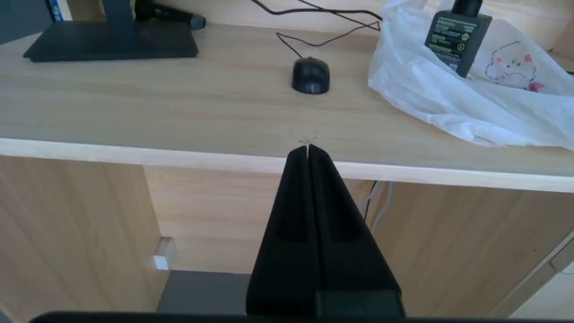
Q: Distance of the point at [457, 36] from the lens?
A: Approximately 0.390 m.
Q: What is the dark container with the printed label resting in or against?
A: It is resting in or against a white plastic bag.
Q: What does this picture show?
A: A black robot gripper faces a wooden desk with a computer mouse, a black stand base and a white plastic bag on it.
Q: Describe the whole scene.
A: A light wooden desk holds a black computer mouse with a cable, a black stand base at the left, and a white plastic bag with a dark labelled container at the right. A black two-fingered gripper points towards the desk from the bottom of the view. Below the desktop are wooden panels and some hanging cables.
